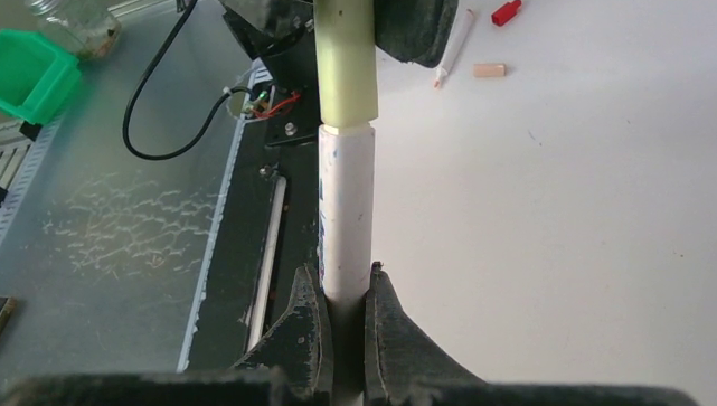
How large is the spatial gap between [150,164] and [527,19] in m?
0.47

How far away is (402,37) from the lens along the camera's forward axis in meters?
0.09

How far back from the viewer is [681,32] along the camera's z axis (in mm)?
440

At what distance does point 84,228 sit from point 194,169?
0.15 m

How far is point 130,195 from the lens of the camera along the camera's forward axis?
1.898ft

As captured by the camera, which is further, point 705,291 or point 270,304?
point 270,304

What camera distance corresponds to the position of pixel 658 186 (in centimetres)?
37.0

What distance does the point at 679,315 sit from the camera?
316 millimetres

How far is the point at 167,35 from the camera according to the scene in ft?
2.51

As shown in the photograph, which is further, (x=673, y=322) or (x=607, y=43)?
(x=607, y=43)

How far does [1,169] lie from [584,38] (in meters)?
0.80

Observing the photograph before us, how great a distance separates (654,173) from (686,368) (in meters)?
0.15

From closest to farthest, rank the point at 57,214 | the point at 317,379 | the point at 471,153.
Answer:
the point at 317,379, the point at 471,153, the point at 57,214

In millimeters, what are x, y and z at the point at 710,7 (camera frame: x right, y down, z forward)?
(321, -178, 445)

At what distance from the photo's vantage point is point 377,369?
7.6 centimetres

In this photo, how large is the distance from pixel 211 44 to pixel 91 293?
1.269 ft

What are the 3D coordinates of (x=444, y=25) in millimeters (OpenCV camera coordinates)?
(15, -31, 84)

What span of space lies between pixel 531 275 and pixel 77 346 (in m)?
0.44

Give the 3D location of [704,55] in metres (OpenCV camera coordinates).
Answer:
(0.298, -0.127, 0.420)

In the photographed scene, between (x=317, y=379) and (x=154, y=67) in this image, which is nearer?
(x=317, y=379)

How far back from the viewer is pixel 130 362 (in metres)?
0.44

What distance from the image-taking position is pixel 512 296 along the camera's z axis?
0.36m

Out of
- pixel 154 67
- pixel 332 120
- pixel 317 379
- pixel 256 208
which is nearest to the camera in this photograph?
pixel 317 379
